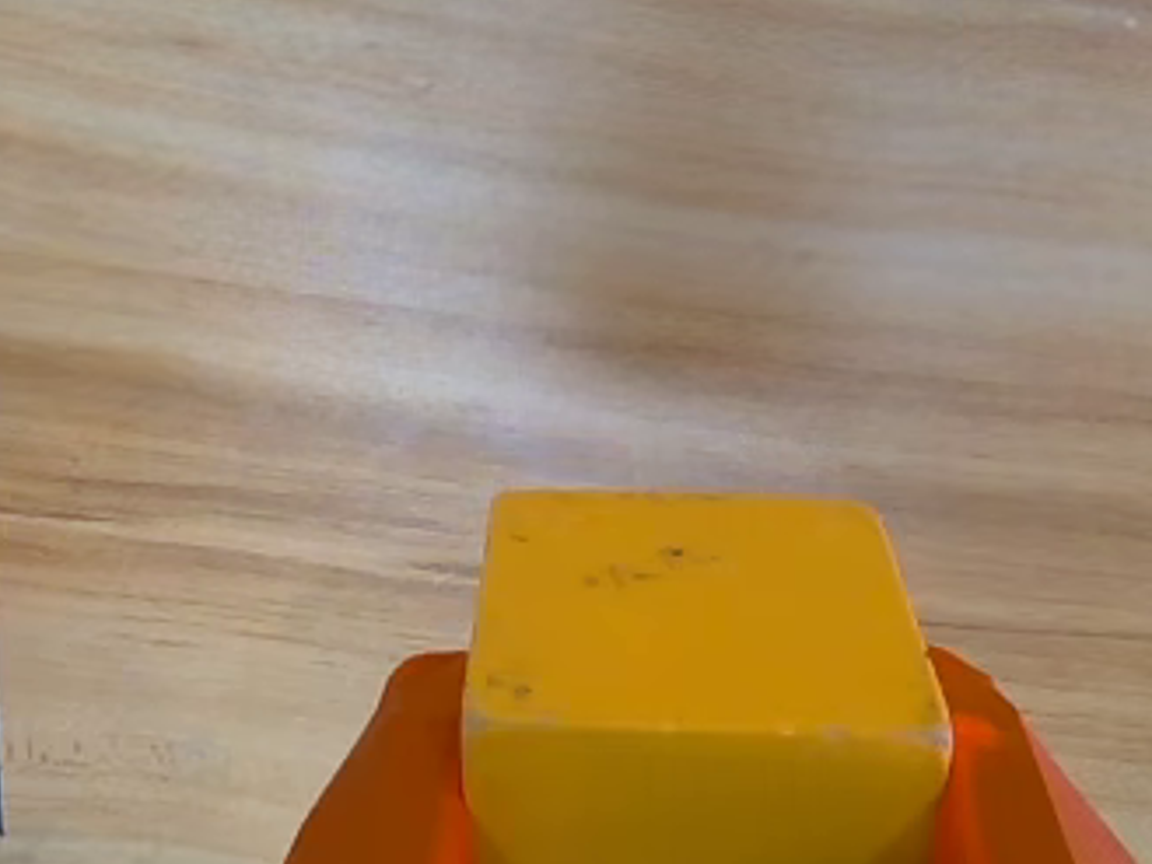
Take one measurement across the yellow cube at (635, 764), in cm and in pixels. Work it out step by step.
True size ≈ 3.9 cm
Endpoints: (467, 764), (947, 764)
Size in pixels = 947 - 467 = 480 px
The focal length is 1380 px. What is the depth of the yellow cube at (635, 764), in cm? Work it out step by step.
Depth = focal length * true size / size in pixels = 1380 * 3.9 / 480 = 11.2 cm
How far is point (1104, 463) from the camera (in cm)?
22.2
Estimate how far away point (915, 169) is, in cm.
20.2
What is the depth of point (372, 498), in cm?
22.7
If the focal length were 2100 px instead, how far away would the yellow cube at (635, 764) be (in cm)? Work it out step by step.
Depth = focal length * true size / size in pixels = 2100 * 3.9 / 480 = 17.1 cm
